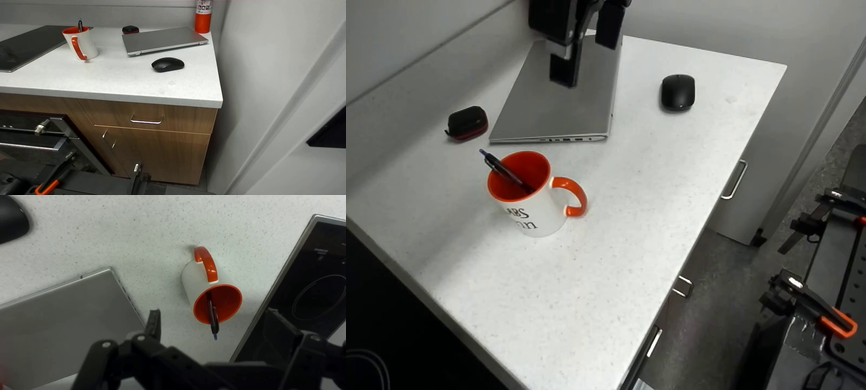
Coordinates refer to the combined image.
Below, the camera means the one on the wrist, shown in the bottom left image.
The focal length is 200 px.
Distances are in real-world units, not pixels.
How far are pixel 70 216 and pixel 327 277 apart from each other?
1.747 feet

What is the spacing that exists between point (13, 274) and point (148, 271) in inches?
8.99

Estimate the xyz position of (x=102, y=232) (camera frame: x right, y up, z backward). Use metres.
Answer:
(-0.116, 0.099, -0.322)

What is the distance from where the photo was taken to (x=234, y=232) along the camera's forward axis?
0.361 metres

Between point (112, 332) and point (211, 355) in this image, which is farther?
point (211, 355)

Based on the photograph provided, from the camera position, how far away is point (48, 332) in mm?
401

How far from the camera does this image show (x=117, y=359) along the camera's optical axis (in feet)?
0.355

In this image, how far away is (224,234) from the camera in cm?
36.0

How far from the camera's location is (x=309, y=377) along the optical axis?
0.078m

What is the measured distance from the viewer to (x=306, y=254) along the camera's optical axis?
40.5cm

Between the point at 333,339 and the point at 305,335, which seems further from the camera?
the point at 333,339

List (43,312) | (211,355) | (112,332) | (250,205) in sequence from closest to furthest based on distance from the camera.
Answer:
1. (250,205)
2. (43,312)
3. (112,332)
4. (211,355)

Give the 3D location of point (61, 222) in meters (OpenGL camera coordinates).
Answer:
(-0.171, 0.108, -0.302)

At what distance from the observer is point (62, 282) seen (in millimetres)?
360

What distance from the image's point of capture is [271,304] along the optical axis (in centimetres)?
47.7

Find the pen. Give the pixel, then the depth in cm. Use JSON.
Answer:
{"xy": [212, 312], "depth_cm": 34.6}

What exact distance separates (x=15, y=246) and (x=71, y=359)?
0.275 metres

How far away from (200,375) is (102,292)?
1.058 feet
